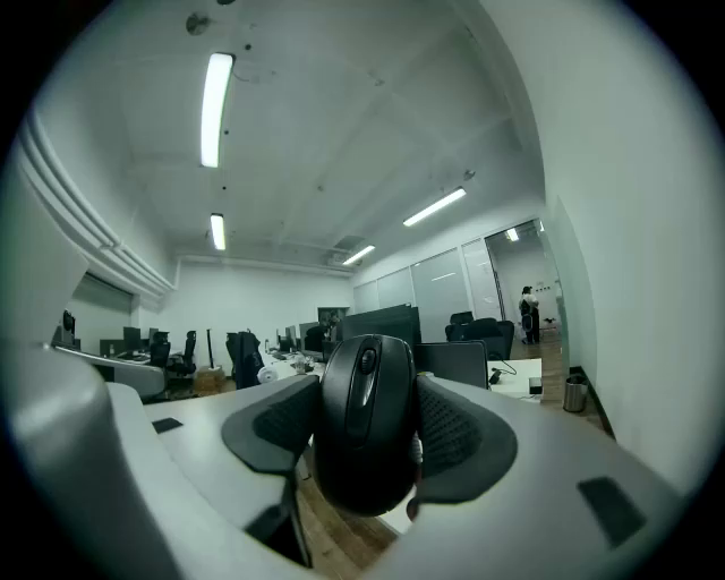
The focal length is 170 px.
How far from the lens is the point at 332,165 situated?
2.69m

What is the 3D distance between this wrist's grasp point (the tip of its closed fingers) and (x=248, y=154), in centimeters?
357.2

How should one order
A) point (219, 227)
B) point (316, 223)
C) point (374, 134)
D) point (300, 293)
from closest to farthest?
point (374, 134), point (219, 227), point (316, 223), point (300, 293)

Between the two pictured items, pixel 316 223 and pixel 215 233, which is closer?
pixel 215 233

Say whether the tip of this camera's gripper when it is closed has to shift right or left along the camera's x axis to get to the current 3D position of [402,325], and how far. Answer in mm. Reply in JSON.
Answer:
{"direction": "right", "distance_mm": 213}

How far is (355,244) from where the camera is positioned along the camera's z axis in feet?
19.45

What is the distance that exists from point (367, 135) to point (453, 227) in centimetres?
255.8

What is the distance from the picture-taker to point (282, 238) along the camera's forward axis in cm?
435.1

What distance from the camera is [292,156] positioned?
2.31 meters

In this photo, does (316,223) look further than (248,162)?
Yes

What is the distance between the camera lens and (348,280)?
6.75m

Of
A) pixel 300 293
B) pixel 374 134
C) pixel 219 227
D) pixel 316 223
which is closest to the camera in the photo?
pixel 374 134

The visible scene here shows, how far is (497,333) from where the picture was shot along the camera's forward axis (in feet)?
4.69

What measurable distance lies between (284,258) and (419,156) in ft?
15.55

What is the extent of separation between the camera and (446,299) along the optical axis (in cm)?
358.9

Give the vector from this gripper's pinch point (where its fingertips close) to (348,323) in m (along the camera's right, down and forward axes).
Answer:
(-0.128, 0.193, 1.208)

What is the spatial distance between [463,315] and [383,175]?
9.909 feet

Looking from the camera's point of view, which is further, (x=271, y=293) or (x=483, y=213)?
(x=271, y=293)

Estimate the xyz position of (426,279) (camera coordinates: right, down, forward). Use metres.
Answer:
(1.472, -0.304, 4.019)

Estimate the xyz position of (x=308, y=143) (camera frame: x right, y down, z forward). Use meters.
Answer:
(-0.897, -2.338, 2.125)

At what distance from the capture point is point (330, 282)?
6.30 metres

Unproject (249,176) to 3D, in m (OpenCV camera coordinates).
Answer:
(-2.156, -2.153, 2.472)

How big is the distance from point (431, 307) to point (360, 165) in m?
3.37

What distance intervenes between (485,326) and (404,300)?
9.851 feet

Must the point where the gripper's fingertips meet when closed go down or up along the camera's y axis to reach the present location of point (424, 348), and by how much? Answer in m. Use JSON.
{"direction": "down", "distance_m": 0.253}

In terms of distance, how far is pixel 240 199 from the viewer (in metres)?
2.97

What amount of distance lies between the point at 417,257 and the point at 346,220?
2174mm
